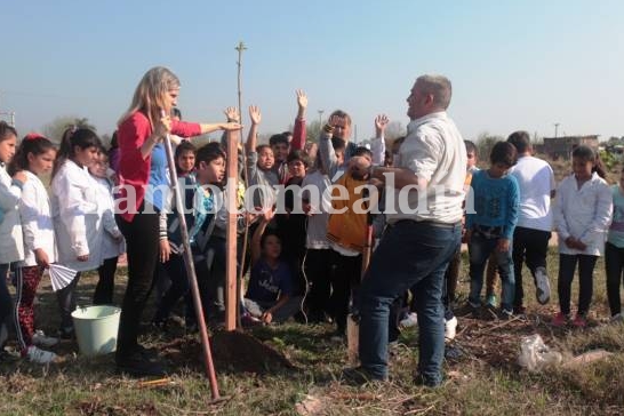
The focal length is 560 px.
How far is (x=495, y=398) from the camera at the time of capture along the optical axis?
356 centimetres

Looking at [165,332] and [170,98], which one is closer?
[170,98]

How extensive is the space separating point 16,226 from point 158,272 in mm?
1272

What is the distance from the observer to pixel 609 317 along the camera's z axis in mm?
5572

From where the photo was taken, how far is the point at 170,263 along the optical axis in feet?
15.5

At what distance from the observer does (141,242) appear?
3.52 m

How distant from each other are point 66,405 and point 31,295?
1.40 m

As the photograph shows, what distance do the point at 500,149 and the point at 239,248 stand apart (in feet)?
8.83

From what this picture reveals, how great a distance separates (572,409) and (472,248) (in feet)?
7.21

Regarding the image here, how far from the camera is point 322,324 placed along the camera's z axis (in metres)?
5.12

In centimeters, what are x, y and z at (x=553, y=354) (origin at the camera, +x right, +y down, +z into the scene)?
(170, 103, 406)

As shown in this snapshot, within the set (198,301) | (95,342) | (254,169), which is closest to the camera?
(198,301)

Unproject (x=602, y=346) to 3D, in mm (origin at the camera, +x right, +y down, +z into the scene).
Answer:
(2227, 1063, 4445)

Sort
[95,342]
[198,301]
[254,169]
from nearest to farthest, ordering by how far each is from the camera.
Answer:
1. [198,301]
2. [95,342]
3. [254,169]

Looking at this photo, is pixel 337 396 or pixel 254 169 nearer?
pixel 337 396

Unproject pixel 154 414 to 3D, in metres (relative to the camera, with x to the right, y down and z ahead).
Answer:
(-0.88, 1.15, 3.09)

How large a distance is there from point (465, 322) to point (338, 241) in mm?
1490

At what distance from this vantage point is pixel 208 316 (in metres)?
5.06

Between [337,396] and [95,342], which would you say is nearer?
[337,396]

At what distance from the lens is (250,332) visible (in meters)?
4.77

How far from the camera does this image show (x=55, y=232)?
4.44 m

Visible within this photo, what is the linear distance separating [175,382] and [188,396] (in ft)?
0.77

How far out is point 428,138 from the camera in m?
3.36
